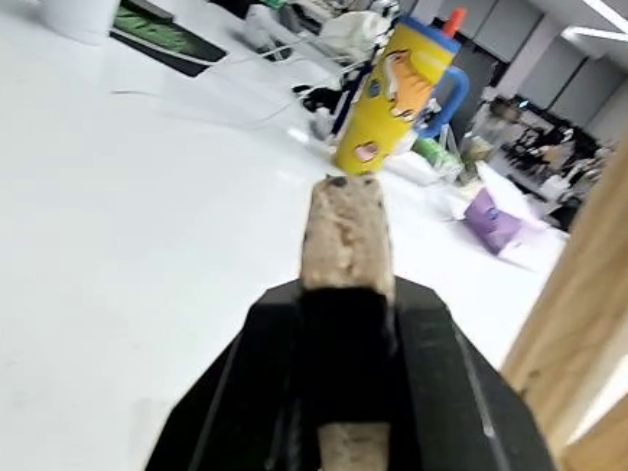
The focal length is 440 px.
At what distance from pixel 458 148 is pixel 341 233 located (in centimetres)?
90.1

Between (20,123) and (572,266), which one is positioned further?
(20,123)

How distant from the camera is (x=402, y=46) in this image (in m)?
0.542

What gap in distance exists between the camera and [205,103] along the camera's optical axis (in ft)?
1.871

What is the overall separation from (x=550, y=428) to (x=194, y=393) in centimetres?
16.0

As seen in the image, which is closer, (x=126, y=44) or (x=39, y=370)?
(x=39, y=370)

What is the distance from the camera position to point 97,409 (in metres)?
0.184

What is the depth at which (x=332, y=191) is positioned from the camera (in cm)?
7.9

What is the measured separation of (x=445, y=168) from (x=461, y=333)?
78.9 cm

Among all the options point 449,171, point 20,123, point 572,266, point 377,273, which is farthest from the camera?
point 449,171

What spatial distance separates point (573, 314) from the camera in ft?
0.524

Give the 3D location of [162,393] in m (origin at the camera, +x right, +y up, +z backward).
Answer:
(-0.069, -0.072, -0.202)

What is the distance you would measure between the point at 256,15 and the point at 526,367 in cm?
97.3

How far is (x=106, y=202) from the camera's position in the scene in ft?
0.986

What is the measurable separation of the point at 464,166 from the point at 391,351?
88.1 centimetres

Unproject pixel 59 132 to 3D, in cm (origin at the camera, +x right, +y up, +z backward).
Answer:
(-18.9, 7.6, -34.7)

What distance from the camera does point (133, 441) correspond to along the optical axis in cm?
17.9

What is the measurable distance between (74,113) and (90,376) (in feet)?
0.875

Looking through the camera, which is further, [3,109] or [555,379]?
[3,109]

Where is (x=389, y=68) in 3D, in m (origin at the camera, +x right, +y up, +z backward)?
(0.095, 0.208, -0.552)

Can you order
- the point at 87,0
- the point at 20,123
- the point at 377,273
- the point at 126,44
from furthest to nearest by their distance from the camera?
the point at 126,44
the point at 87,0
the point at 20,123
the point at 377,273

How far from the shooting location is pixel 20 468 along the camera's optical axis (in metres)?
0.155

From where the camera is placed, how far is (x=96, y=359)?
0.203m
